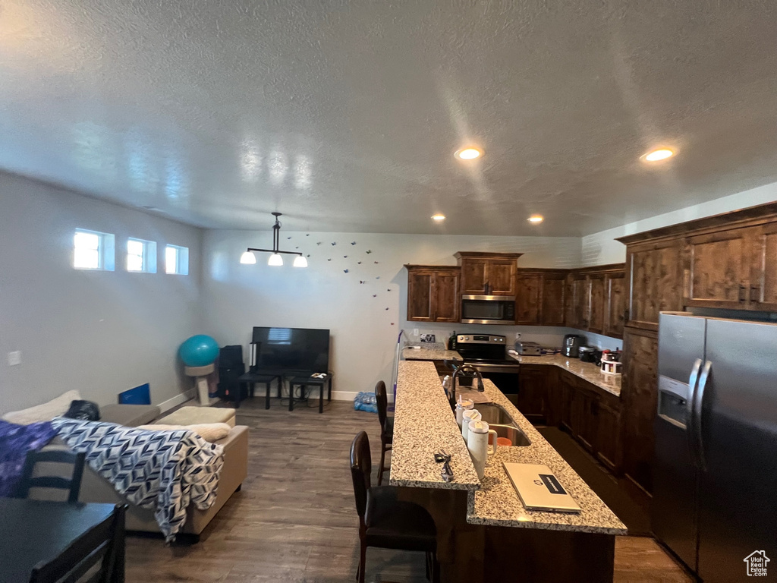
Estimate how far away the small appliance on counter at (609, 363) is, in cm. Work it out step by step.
Edges: (611, 350), (611, 374)
True span ≈ 27.4 cm
Apparent span = 374 - 350 = 24 px
Focal length ≈ 330 px
Distance from the camera = focal length × true span / apparent span = 330 × 27.4 / 24 = 376.8 cm
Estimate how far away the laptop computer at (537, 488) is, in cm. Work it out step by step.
Edges: (503, 463), (580, 511)
True span ≈ 40.3 cm
Apparent span = √((580 - 503)² + (511 - 463)²) = 91 px
Distance from the camera = focal length × true span / apparent span = 330 × 40.3 / 91 = 146.1 cm
